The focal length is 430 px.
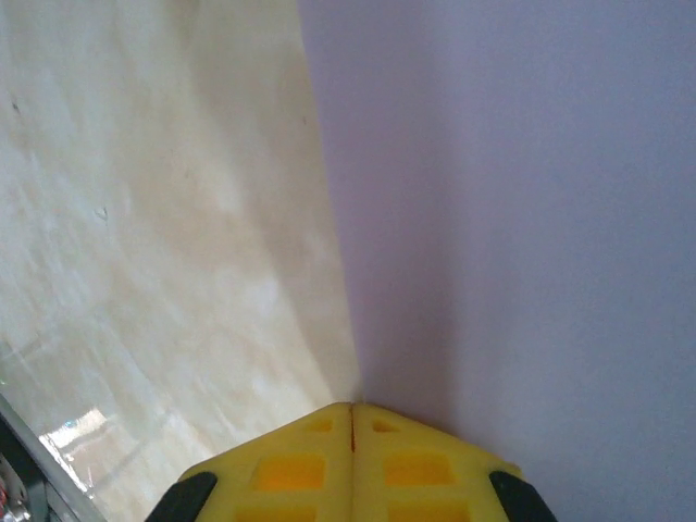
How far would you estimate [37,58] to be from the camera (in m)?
0.13

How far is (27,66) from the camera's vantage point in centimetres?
13.5

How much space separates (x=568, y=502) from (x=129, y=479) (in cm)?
18.0

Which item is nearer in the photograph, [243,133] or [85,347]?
[243,133]

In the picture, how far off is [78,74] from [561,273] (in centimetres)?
13.4

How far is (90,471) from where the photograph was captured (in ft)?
0.69

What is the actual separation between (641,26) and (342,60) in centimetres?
4.3

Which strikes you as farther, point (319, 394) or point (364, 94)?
point (319, 394)

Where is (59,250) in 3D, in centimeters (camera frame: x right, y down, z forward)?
(-10.9, -0.6, 16.0)

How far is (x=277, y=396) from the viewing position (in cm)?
10.8

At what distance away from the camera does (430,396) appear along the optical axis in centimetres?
8.1

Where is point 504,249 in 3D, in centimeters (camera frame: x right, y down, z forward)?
(2.4, -0.2, 6.6)

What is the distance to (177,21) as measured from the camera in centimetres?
9.2

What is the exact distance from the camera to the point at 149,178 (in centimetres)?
11.4

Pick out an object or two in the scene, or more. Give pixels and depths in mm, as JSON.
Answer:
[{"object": "paper", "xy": [522, 218], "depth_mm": 63}]

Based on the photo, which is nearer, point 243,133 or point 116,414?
point 243,133

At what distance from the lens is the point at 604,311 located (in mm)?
60
